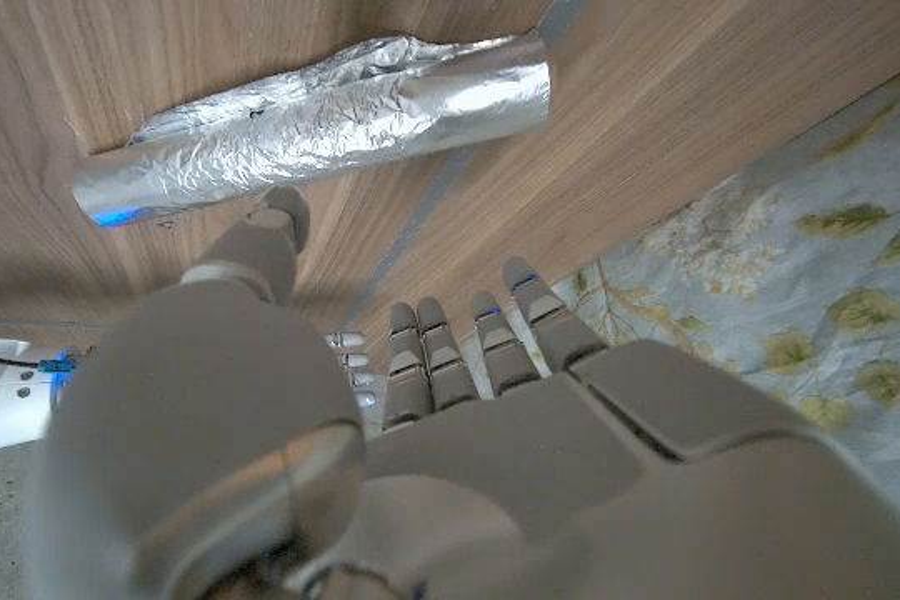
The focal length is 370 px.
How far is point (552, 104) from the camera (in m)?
0.260
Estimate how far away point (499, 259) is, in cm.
44.7
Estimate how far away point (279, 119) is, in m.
0.220
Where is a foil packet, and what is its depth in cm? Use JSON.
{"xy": [324, 122], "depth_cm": 21.5}
